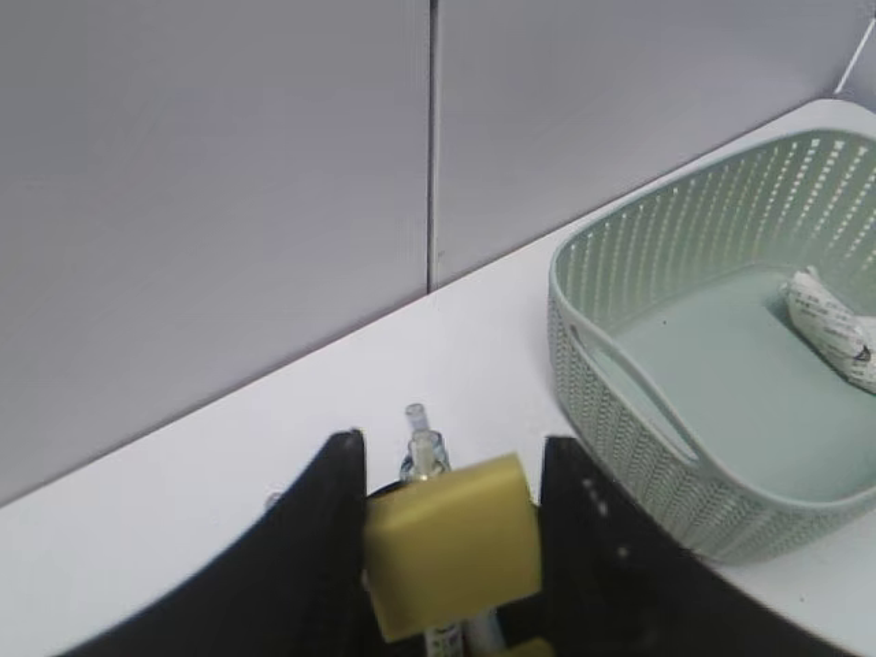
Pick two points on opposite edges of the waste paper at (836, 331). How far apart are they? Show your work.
Real size: about 2.7 cm
Edges: (819, 353), (853, 312)
Apparent size = sqrt((853 - 819)^2 + (353 - 312)^2) = 53 px
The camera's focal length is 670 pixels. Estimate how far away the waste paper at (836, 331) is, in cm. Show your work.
Distance from the camera = focal length * real size / apparent size = 670 * 2.7 / 53 = 34.1 cm
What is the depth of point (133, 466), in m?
0.320
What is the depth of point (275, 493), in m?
0.311
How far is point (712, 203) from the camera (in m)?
0.361
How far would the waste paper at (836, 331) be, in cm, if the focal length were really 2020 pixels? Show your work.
Distance from the camera = focal length * real size / apparent size = 2020 * 2.7 / 53 = 102.9 cm
